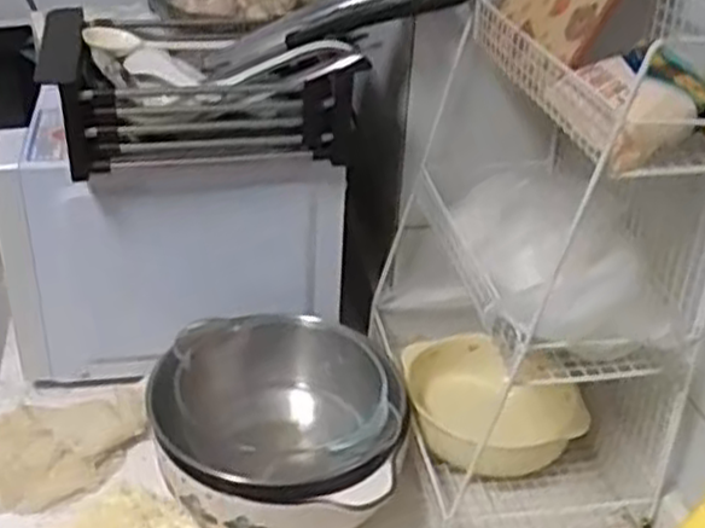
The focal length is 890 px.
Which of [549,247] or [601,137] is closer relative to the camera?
[601,137]

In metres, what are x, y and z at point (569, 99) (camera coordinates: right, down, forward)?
(0.157, -0.120, 0.647)

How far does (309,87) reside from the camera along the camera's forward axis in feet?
2.483

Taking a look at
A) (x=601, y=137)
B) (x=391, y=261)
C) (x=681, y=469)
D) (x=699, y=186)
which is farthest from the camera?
(x=391, y=261)

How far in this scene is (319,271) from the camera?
93.1cm

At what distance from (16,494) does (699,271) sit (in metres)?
0.595

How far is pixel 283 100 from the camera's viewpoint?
2.547ft

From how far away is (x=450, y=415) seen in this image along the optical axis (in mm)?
905

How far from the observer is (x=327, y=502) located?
705 mm

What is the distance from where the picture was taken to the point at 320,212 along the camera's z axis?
86.2 centimetres

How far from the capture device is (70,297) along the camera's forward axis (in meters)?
0.950

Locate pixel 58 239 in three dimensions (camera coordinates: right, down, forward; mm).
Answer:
(-290, -24, 863)

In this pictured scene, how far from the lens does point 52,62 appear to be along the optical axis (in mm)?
916

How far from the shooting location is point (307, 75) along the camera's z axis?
30.50 inches

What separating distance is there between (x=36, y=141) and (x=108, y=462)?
304 mm

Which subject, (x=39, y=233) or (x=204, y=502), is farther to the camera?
(x=39, y=233)

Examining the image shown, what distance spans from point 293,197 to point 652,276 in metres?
0.331

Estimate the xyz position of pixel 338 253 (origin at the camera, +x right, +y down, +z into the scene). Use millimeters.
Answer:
(-14, -11, 909)

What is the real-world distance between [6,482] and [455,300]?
0.484m

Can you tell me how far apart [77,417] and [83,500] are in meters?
0.094

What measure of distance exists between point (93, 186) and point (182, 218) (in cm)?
10.1

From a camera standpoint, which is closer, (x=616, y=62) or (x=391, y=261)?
(x=616, y=62)

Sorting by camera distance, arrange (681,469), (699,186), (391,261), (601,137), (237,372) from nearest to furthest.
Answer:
(601,137)
(699,186)
(681,469)
(237,372)
(391,261)
